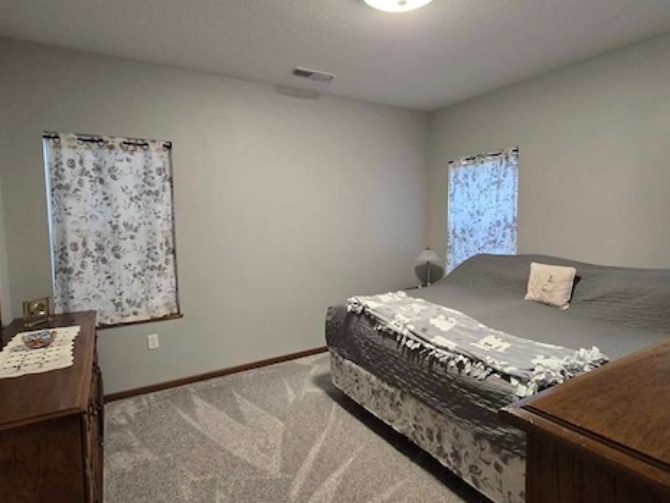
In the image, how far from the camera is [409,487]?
185cm

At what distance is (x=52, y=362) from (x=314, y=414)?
1.54 m

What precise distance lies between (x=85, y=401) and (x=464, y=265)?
314 cm

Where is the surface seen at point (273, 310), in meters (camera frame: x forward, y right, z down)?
(3.38, -0.55, 0.52)

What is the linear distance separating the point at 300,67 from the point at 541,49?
1713 millimetres

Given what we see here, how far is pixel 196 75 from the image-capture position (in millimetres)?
2915

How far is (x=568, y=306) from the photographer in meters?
2.67

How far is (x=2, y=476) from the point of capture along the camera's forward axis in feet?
3.51

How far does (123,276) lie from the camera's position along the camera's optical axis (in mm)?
2744

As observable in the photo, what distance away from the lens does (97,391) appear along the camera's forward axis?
6.52 feet

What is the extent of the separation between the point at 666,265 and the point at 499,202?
4.40ft

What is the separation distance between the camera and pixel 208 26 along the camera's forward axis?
226 centimetres

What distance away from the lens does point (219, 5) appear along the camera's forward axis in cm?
203

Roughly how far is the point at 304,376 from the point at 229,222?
1.39 m

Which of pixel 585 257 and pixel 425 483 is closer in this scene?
pixel 425 483

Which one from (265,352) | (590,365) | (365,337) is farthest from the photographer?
(265,352)

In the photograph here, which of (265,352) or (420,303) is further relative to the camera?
(265,352)

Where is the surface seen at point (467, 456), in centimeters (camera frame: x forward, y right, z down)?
(173, 59, 91)

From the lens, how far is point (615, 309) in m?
2.42

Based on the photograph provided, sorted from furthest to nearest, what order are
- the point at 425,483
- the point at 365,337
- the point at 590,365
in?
1. the point at 365,337
2. the point at 425,483
3. the point at 590,365

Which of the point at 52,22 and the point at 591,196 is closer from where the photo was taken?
the point at 52,22

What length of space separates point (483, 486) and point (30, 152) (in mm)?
3155

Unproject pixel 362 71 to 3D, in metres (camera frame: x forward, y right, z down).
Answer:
(3.03, 0.21, -1.43)
